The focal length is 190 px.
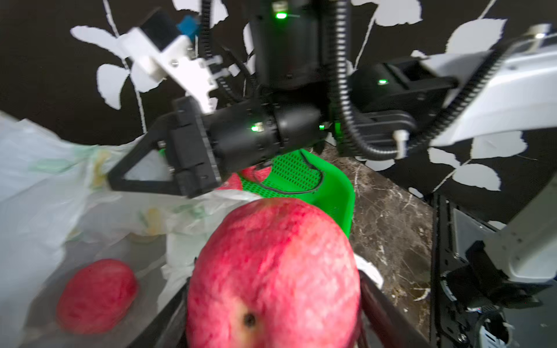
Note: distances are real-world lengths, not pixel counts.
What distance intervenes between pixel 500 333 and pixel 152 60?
68.6 centimetres

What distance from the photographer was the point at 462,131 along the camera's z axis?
0.149 m

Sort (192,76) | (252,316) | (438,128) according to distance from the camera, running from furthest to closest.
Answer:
(192,76) > (438,128) > (252,316)

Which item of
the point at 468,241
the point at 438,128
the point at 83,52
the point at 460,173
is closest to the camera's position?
the point at 438,128

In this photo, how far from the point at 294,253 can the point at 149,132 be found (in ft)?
0.514

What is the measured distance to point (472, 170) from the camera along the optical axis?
56.2 centimetres

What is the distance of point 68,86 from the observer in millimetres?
353

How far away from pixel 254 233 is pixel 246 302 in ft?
0.067

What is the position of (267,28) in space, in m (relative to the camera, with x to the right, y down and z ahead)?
(-0.004, -0.085, 0.125)

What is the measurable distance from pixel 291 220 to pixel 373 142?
109 millimetres

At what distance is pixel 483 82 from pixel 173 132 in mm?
212

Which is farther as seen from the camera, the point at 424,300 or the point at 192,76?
the point at 424,300

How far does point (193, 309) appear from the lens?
6.9cm

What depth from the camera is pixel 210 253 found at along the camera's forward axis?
0.240 feet

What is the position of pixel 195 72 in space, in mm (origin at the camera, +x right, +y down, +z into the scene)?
(-69, -80, 174)

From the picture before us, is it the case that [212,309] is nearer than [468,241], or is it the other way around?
[212,309]

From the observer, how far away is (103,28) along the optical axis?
0.350 m

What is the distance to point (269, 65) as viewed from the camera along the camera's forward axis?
140 millimetres

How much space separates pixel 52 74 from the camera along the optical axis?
1.079ft

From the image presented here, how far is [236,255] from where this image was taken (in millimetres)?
68

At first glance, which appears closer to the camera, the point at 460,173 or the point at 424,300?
the point at 424,300

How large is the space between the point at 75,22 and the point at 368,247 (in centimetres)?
68.3

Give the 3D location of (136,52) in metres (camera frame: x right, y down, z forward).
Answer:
(-0.112, -0.090, 0.160)
